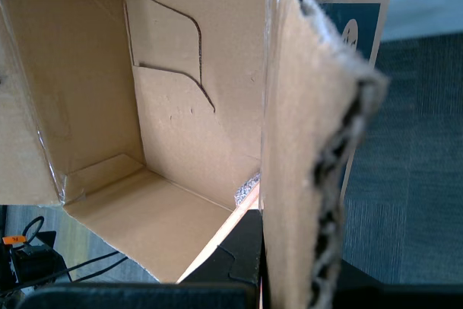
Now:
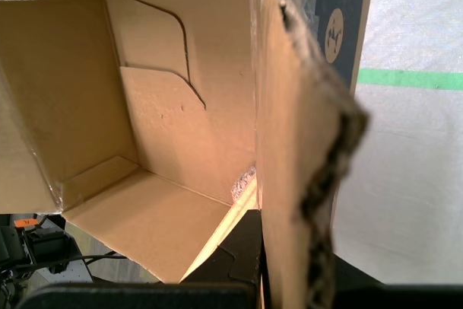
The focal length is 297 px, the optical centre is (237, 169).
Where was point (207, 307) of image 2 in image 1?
on the gripper
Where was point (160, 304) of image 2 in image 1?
on the gripper
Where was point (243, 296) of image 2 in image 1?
on the gripper
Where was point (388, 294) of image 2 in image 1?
on the gripper
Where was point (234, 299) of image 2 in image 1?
on the gripper
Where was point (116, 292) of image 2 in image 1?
on the gripper
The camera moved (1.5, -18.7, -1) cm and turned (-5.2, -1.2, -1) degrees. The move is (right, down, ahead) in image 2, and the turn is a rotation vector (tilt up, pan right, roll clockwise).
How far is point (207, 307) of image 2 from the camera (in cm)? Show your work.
Match in image 1: it moves with the camera, so can't triangulate
Estimated depth ~ 3.5 cm
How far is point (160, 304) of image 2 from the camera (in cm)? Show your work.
Match in image 1: it moves with the camera, so can't triangulate
Estimated depth ~ 3.5 cm
